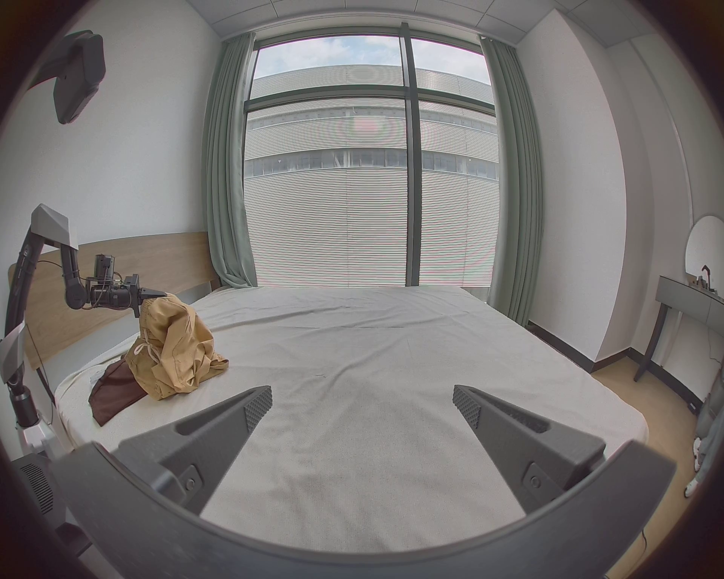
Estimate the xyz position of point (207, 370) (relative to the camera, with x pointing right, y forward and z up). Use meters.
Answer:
(-0.462, 0.465, -0.239)

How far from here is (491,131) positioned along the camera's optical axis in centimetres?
119.0

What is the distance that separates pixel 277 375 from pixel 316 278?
1113mm

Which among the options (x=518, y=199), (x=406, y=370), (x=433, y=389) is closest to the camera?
(x=433, y=389)

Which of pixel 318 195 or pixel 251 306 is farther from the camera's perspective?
pixel 318 195

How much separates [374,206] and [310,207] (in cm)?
49.8

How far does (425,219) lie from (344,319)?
1.006 meters

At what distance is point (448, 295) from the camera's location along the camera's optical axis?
4.061 ft

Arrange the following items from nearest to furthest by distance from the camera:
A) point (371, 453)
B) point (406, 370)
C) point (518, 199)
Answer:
point (371, 453) → point (406, 370) → point (518, 199)

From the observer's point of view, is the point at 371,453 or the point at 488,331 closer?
the point at 371,453

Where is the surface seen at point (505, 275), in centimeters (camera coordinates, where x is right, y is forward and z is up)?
(115.6, 135.7, 12.2)

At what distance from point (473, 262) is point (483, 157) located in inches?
35.10

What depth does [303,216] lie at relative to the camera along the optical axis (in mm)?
1442

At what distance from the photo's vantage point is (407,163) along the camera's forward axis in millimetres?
1319

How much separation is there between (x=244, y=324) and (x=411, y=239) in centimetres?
123.8

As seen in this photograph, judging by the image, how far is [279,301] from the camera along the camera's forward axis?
113.7cm

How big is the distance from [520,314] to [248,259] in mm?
2366

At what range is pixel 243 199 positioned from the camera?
130.2 centimetres

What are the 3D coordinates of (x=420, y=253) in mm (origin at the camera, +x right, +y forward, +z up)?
(449, 1458, 282)

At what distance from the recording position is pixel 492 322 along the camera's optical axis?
82.7cm

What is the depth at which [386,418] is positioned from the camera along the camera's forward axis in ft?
1.253

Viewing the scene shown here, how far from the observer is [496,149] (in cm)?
121.9

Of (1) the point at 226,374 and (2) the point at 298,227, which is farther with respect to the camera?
(2) the point at 298,227
